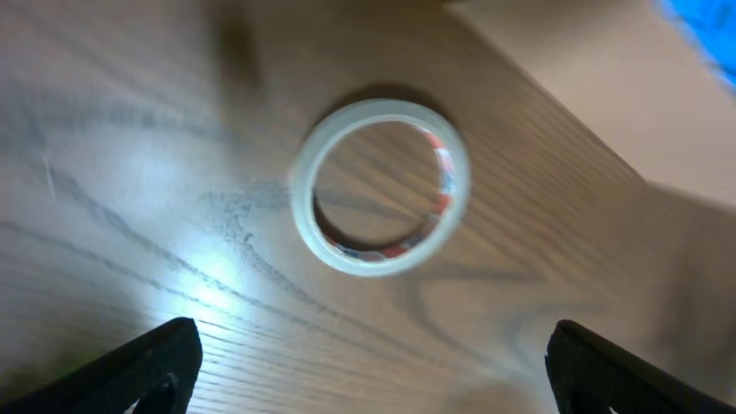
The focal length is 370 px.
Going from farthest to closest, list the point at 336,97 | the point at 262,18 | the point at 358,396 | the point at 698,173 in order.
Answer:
1. the point at 358,396
2. the point at 698,173
3. the point at 336,97
4. the point at 262,18

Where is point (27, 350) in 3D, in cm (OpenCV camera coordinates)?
(-16.6, 6.9, 17.9)

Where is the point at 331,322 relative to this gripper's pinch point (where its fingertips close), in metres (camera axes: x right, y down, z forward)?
(-0.022, 0.035, 0.128)

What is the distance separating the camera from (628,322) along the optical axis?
308mm

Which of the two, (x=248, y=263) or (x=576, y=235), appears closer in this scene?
(x=248, y=263)

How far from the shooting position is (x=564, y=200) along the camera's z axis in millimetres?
239

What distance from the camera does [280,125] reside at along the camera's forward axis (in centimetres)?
17.3

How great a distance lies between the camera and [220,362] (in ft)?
0.694

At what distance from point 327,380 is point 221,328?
78 mm

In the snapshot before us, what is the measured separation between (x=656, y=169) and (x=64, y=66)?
30.8cm

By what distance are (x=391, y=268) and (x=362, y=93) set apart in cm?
9.5

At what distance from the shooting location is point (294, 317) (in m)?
0.215

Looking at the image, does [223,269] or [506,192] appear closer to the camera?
[223,269]

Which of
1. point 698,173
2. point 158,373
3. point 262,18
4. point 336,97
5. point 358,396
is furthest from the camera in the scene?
point 358,396

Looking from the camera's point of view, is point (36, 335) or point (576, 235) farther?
point (576, 235)

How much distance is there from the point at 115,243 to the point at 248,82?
97mm

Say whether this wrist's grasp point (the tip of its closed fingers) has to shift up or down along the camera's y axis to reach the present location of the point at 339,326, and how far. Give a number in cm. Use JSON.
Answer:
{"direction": "down", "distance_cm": 3.8}

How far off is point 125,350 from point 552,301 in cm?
27.2

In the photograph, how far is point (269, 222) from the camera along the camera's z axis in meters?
0.189

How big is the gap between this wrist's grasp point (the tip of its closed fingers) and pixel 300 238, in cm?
11.0

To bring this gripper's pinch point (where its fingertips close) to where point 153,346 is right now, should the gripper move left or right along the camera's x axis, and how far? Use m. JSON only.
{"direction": "left", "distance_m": 0.046}

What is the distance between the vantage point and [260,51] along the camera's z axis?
6.30 inches

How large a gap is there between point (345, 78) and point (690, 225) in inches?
11.43

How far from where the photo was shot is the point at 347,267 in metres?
0.205

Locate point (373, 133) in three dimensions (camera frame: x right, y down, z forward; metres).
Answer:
(0.001, -0.037, 0.187)

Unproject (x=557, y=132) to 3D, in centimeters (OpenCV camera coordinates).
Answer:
(11.0, -4.4, 21.9)

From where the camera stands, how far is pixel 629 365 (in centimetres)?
7.0
